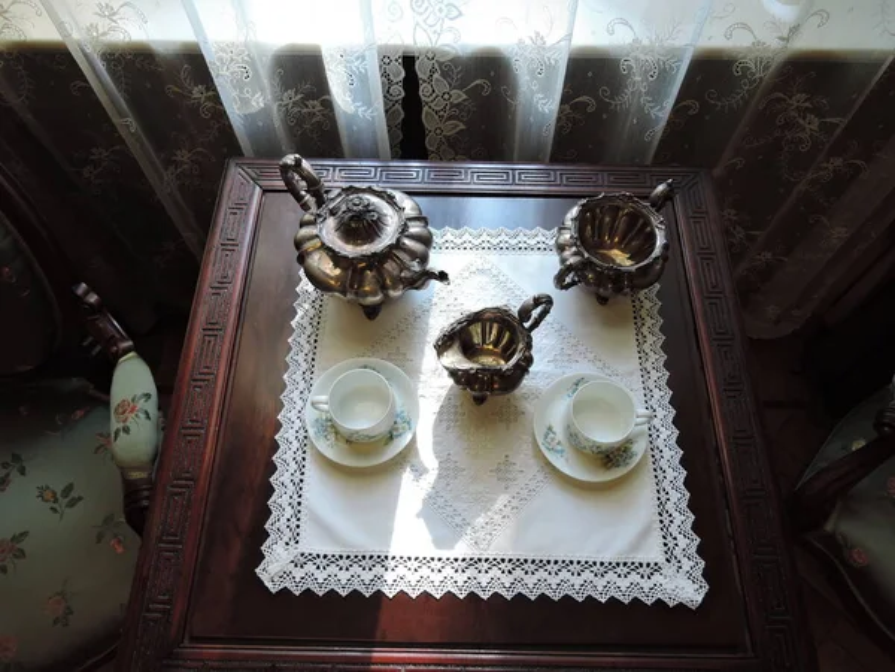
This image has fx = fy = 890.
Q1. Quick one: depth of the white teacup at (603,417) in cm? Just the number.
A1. 106.0

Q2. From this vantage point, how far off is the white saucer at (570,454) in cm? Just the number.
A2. 104.0

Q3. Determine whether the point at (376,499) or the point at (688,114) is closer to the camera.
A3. point at (376,499)

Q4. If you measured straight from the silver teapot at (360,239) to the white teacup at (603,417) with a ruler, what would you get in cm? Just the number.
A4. 36.0

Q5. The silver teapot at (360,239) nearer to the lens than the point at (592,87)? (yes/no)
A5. yes

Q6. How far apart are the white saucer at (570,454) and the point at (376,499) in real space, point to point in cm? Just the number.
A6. 23.1

